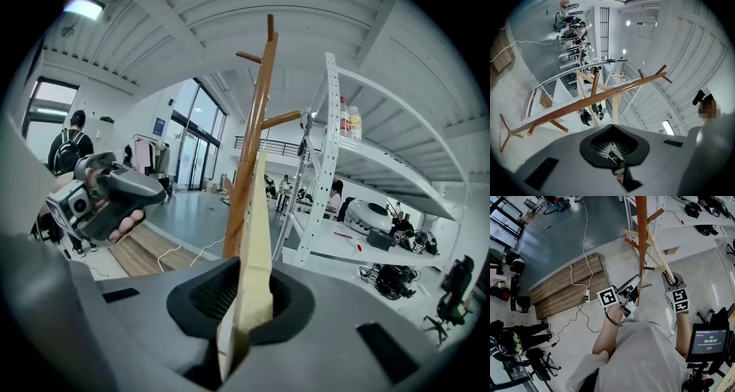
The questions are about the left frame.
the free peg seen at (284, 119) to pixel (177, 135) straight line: 4.153 metres
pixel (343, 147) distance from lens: 0.335 metres
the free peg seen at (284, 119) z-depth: 0.195 metres
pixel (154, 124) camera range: 2.079 metres
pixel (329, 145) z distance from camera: 0.347 metres
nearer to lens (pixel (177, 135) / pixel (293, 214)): pixel (293, 214)
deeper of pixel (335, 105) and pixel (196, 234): pixel (196, 234)
